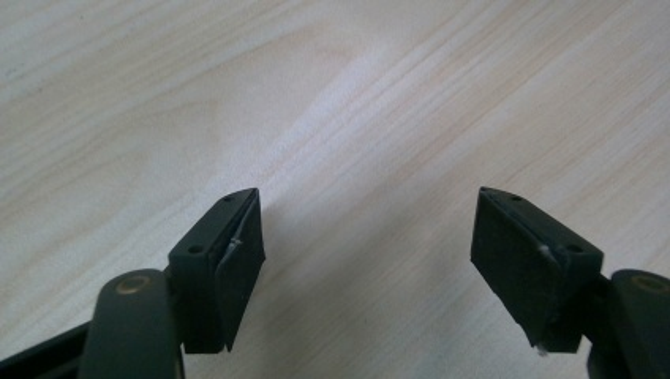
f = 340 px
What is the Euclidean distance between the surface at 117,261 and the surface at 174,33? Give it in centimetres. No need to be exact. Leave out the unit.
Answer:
8
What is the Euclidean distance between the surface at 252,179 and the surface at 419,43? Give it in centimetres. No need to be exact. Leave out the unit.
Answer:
8
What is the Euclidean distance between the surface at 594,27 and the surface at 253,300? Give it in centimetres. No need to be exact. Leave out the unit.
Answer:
18
